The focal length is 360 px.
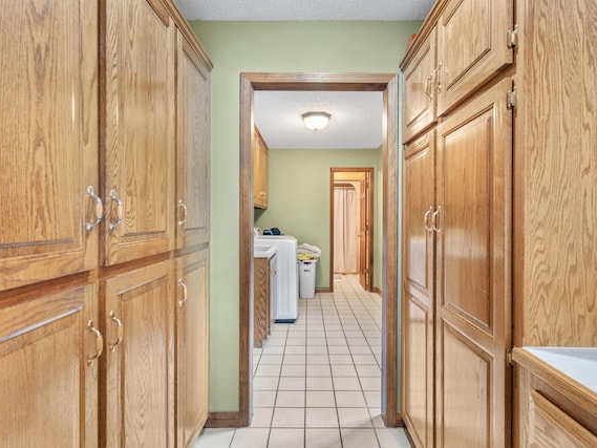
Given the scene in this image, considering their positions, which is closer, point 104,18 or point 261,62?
point 104,18

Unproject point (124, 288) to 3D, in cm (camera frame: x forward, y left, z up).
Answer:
(114, 54, -20)

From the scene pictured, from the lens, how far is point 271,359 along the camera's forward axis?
3.17m

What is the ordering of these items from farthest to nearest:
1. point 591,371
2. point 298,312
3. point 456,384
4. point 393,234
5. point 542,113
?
1. point 298,312
2. point 393,234
3. point 456,384
4. point 542,113
5. point 591,371

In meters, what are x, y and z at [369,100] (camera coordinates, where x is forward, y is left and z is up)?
(3.52, -0.71, 1.22)

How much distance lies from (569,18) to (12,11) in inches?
50.1

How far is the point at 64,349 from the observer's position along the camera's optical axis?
2.86ft

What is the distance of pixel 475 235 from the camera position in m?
1.16

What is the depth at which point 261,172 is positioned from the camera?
202 inches

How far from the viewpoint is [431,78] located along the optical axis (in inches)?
61.7

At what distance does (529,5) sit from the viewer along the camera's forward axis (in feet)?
3.00

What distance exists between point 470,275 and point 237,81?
170 centimetres

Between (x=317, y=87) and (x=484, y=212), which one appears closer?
(x=484, y=212)

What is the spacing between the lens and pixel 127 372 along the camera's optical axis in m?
1.17

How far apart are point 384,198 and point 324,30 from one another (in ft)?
3.50

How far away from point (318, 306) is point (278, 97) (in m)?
2.89

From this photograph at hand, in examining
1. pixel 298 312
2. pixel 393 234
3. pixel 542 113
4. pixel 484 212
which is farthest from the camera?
pixel 298 312

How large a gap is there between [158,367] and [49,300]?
2.32 feet

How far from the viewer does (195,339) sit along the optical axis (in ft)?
6.24

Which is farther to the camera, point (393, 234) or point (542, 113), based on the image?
point (393, 234)

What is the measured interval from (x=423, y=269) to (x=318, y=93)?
2242mm

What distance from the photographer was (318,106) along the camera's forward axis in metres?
3.75

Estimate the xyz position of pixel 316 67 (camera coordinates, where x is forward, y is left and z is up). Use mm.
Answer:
(2152, -109, 936)
